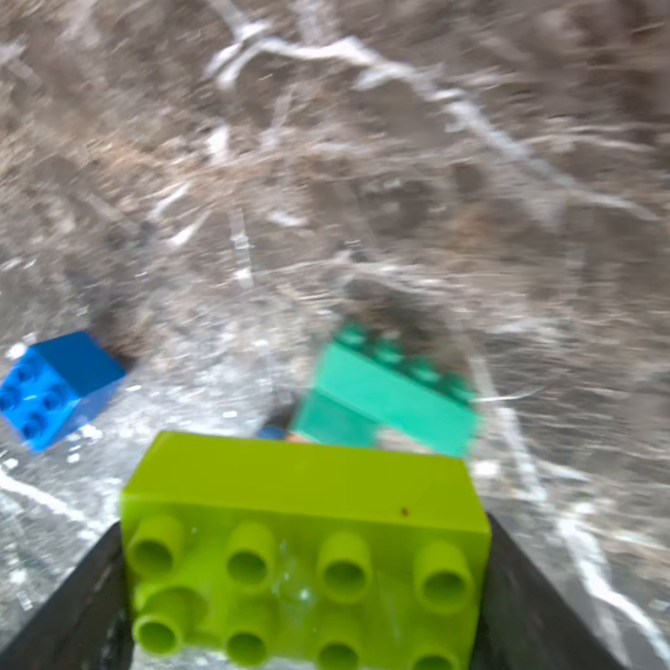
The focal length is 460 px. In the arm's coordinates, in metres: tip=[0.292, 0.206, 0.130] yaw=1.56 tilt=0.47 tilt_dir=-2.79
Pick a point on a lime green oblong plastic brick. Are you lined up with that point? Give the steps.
Lime green oblong plastic brick: pixel (332, 544)
Going straight down, the gripper lands at: (304, 541)
Gap right in the image ≈ 0.008 m
Gap up in the image ≈ 0.010 m
Image right, in the arm's axes = (cos(yaw), sin(yaw)) = (cos(1.56), sin(1.56)) = (0.011, 1.000)
Image up, in the arm's axes = (-sin(yaw), cos(yaw)) = (-1.000, 0.011)
Move = gap right · image right + gap up · image up = 0.008 · (0.011, 1.000) + 0.010 · (-1.000, 0.011) = (-0.010, 0.008) m
Goal = tip + move = (0.292, 0.206) + (-0.010, 0.008) = (0.282, 0.214) m
Length of the move = √((-0.010)² + 0.008²) = 0.013 m
Lined up (within 0.02 m)? 0.013 < 0.02, so yes
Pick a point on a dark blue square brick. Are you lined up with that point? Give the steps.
Dark blue square brick: pixel (64, 379)
Going straight down, the gripper lands at: (304, 541)
Gap right in the image ≈ -0.119 m
Gap up in the image ≈ 0.006 m
Image right, in the arm's axes = (cos(yaw), sin(yaw)) = (cos(1.56), sin(1.56)) = (0.011, 1.000)
Image up, in the arm's axes = (-sin(yaw), cos(yaw)) = (-1.000, 0.011)
Move = gap right · image right + gap up · image up = -0.119 · (0.011, 1.000) + 0.006 · (-1.000, 0.011) = (-0.007, -0.119) m
Goal = tip + move = (0.292, 0.206) + (-0.007, -0.119) = (0.285, 0.087) m
Length of the move = √((-0.007)² + (-0.119)²) = 0.119 m
Lined up (within 0.02 m)? 0.119 ≥ 0.02, so no
